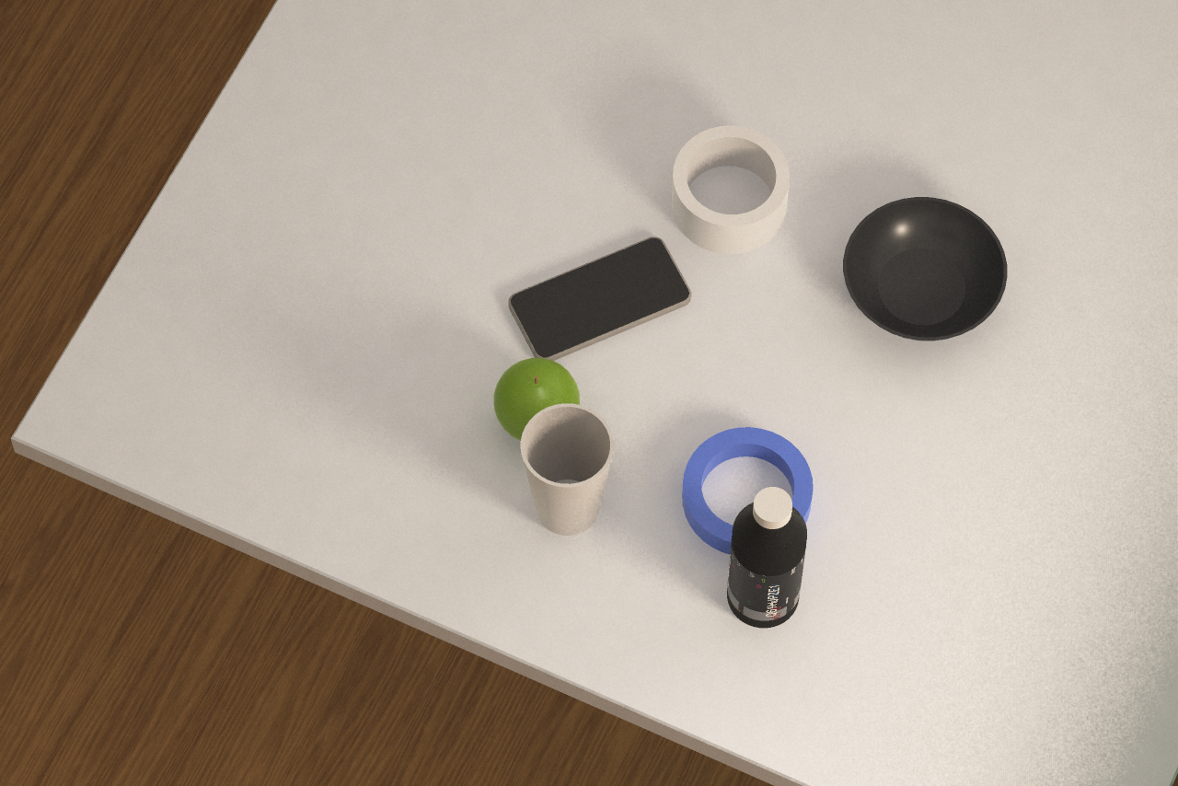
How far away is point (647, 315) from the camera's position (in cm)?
306.7

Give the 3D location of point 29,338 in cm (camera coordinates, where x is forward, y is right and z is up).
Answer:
(382.8, -58.6, 5.7)

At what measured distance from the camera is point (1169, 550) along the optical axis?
2.978 m

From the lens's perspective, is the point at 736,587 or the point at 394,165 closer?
the point at 736,587

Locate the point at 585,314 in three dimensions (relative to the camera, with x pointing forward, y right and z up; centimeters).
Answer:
(306.7, -0.3, 6.6)

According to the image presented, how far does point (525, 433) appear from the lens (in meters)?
2.897

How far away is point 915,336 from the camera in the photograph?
302.6cm

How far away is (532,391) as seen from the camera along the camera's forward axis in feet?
9.744

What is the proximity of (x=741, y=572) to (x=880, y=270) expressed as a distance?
0.353 meters

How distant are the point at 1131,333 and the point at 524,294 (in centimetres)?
51.2

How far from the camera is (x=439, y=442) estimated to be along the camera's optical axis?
9.913ft

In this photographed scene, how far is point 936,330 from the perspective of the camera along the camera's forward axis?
3.057 meters

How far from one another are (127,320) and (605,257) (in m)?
0.406

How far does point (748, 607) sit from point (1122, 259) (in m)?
0.471

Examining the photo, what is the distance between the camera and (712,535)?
2.958 meters

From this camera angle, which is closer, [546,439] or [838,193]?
[546,439]
